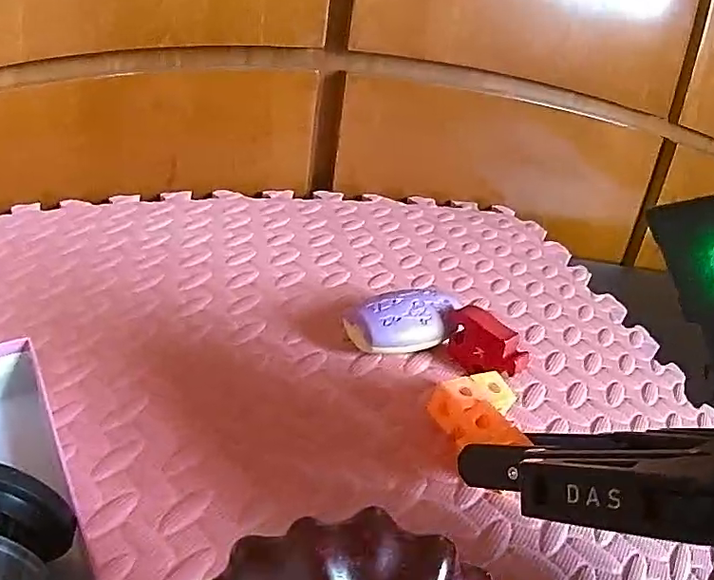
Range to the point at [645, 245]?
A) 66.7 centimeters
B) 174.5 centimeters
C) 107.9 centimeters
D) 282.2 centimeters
A

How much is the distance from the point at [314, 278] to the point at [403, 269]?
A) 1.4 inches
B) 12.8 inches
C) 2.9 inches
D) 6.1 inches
C

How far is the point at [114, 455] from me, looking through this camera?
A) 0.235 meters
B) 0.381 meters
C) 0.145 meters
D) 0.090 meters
A

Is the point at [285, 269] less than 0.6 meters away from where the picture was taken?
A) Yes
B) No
A

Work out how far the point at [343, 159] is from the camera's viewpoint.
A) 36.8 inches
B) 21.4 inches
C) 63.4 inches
B

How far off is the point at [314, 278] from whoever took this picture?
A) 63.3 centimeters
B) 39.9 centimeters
B

